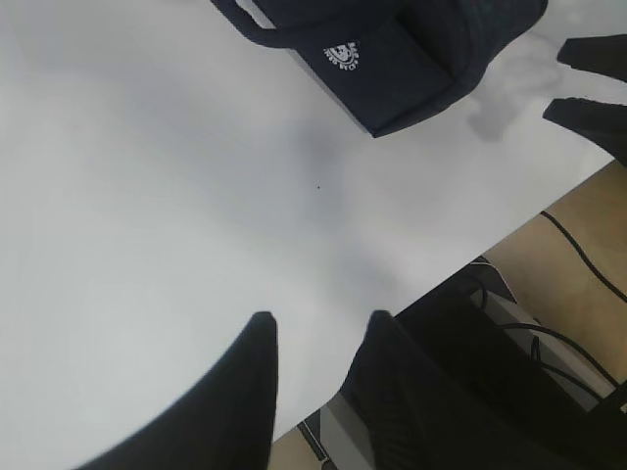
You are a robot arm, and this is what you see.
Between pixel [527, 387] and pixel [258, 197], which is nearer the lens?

pixel [258, 197]

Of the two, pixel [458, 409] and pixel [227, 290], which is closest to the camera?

pixel [458, 409]

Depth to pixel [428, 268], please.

43.5 cm

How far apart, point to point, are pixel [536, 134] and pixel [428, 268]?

16.0 cm

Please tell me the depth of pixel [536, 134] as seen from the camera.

44.9 cm

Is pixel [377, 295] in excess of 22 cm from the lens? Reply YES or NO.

YES

